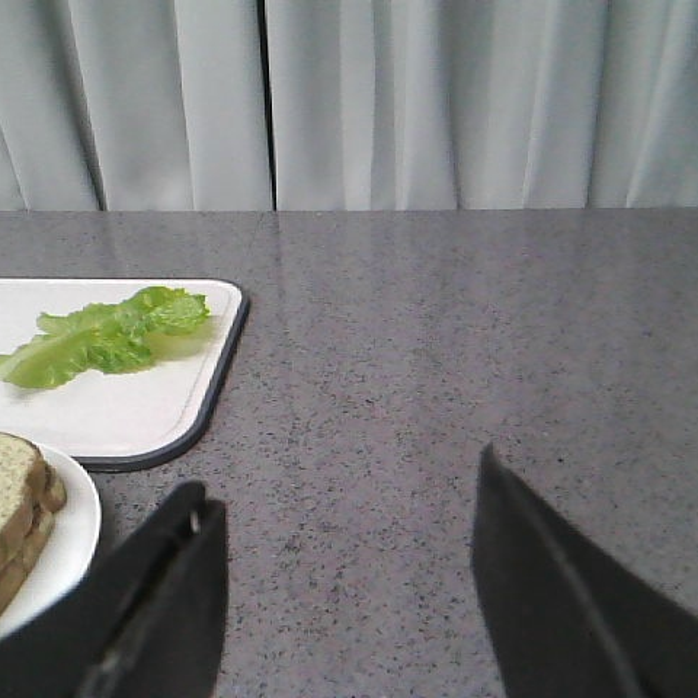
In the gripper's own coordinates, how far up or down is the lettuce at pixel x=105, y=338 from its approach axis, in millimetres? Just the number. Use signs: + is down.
115

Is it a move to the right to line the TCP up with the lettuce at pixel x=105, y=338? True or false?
False.

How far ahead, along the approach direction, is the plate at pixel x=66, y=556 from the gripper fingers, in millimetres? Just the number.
200

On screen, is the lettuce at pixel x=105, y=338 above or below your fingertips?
Above.

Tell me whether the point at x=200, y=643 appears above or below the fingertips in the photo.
Below.

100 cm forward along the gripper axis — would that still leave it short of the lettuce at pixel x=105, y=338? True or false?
False.

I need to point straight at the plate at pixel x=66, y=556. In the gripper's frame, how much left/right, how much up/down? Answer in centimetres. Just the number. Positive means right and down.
-13.7, 16.0

